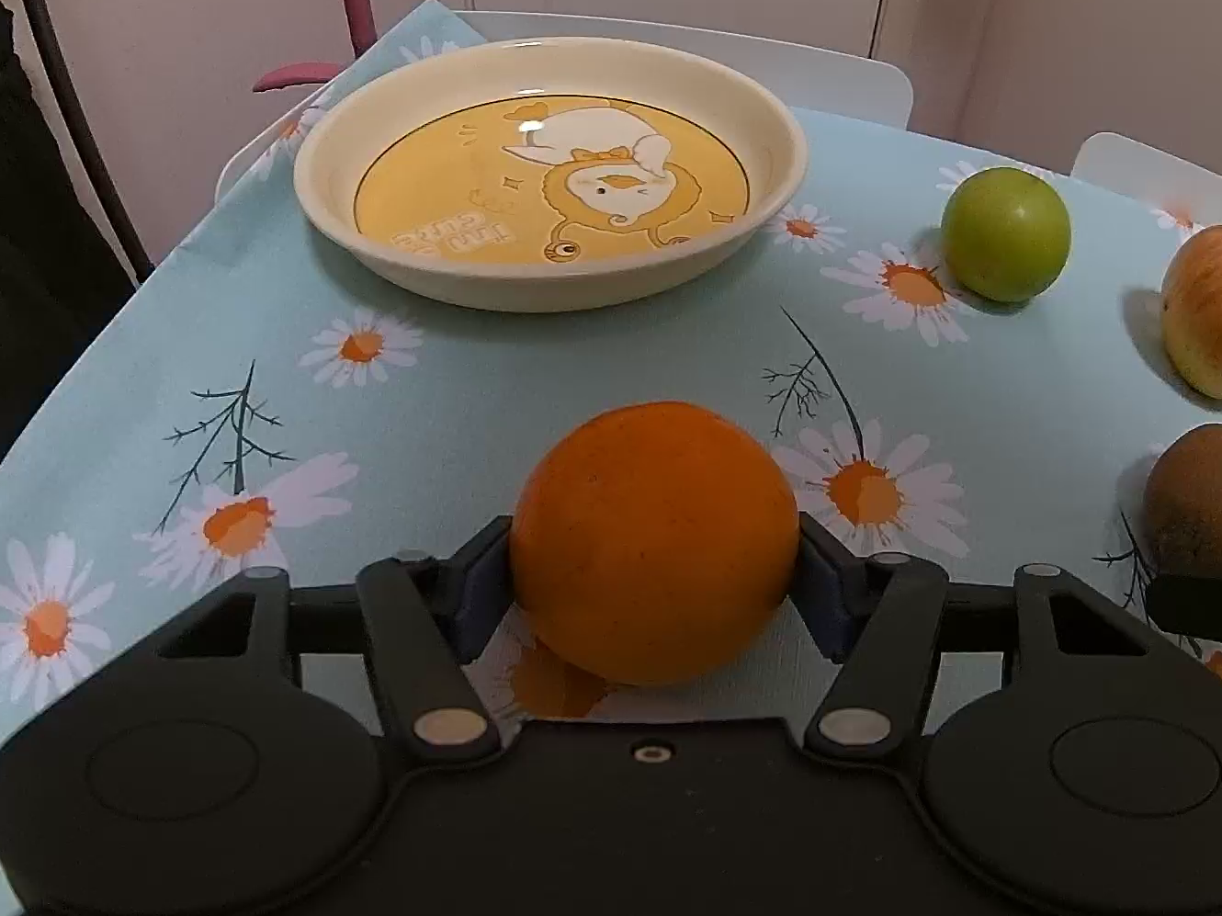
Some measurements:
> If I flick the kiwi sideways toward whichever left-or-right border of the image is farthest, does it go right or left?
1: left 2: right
1
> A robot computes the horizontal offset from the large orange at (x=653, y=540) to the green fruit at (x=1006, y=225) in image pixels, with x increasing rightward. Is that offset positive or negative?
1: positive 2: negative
1
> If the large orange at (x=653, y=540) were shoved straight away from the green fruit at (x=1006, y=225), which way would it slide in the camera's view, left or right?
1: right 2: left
2
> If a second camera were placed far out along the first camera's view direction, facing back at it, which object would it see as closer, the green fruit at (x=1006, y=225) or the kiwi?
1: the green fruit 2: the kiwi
1
